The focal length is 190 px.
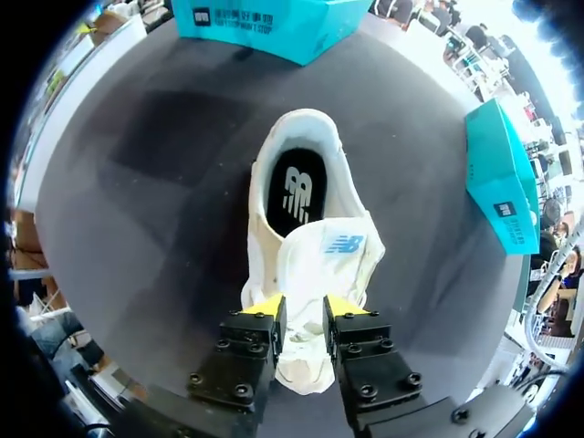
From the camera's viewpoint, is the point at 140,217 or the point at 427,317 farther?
the point at 427,317

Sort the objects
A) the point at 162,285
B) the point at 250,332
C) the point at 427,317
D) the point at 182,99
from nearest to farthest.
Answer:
the point at 250,332, the point at 162,285, the point at 182,99, the point at 427,317

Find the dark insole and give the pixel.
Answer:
(294, 193)

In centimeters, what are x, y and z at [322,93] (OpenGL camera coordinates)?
(2.8, 20.9, -25.5)

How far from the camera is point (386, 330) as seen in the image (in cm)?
6.8

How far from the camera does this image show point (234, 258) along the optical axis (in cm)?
20.9

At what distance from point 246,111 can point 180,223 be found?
17.5cm

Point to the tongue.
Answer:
(321, 260)

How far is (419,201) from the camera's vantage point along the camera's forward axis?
27.0 centimetres

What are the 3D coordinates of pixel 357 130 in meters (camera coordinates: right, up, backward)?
(0.079, 0.143, -0.259)

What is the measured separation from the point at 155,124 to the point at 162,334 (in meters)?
0.308

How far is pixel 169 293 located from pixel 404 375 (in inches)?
9.93

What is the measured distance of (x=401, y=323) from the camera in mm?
244

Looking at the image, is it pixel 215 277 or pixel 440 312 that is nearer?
pixel 215 277

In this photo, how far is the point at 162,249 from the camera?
19.1 centimetres

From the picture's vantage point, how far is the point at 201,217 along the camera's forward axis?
205mm

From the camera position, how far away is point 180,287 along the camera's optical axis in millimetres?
191

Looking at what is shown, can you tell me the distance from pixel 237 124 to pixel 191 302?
0.239 m

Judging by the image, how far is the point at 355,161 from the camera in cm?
25.2
